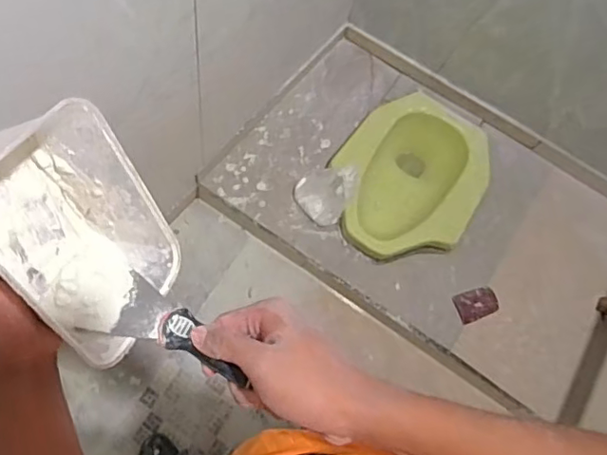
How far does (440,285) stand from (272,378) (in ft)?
3.812

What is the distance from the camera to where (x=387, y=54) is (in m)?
1.603

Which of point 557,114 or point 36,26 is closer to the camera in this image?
point 36,26

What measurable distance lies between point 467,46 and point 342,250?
58.3cm

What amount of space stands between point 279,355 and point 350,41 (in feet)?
4.572

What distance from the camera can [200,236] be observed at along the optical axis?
1490 mm

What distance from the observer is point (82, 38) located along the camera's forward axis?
0.685m

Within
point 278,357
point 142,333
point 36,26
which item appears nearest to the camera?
point 278,357

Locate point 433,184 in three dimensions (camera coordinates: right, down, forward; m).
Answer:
(0.320, -0.113, 1.554)

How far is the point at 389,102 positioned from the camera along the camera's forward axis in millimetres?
1591

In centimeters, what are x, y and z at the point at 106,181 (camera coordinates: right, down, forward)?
(-14.4, -3.3, 40.2)

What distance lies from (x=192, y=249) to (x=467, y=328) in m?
0.697

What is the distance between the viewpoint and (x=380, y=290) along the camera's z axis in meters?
1.461

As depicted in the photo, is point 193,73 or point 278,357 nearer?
point 278,357

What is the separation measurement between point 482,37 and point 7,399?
52.92 inches

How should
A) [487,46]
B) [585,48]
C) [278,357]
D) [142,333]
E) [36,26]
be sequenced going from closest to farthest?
[278,357]
[142,333]
[36,26]
[585,48]
[487,46]

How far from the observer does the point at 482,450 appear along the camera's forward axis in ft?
1.258

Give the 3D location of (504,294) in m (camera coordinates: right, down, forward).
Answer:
(0.476, 0.160, 1.523)

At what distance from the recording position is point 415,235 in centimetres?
149.4

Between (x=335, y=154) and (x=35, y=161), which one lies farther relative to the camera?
(x=335, y=154)

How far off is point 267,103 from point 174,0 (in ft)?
2.372

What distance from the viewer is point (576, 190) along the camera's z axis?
63.24 inches

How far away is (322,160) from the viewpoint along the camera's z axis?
1530 millimetres
